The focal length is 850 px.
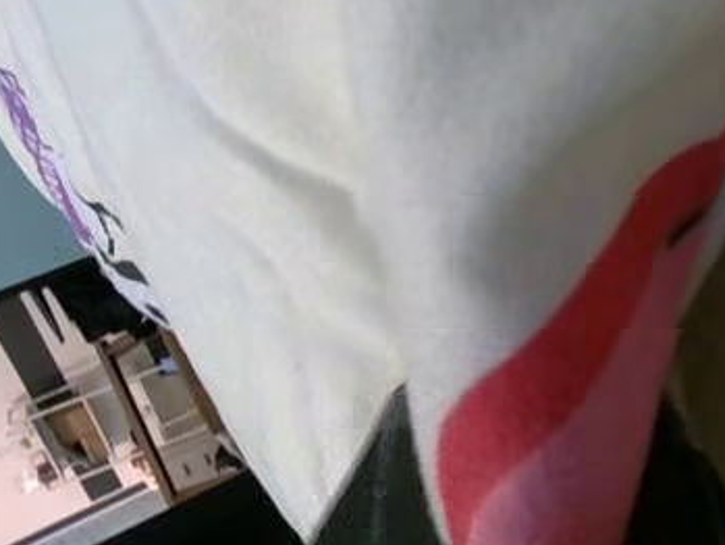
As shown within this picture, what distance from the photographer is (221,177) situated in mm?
129

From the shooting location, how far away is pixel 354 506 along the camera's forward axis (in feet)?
0.238

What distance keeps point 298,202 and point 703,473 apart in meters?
0.062

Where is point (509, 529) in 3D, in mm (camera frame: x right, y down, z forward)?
(11, 20, 64)

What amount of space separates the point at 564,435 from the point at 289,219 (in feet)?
0.205

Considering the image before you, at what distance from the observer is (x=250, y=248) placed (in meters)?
0.132

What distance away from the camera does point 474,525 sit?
6.5 centimetres

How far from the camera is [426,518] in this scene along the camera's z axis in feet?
0.224

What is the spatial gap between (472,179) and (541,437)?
0.019 meters

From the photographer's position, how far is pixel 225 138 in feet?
0.395

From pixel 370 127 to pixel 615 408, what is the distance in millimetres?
27

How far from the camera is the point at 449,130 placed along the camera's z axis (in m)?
0.058

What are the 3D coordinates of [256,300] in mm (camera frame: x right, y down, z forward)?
(-17, 5, 140)

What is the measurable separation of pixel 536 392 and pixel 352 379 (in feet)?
0.215

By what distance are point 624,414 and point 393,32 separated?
1.27 inches

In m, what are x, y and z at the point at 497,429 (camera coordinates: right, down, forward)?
(0.010, 0.011, 0.060)

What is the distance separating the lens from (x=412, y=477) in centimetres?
7.2

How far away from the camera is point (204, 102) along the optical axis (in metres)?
0.121
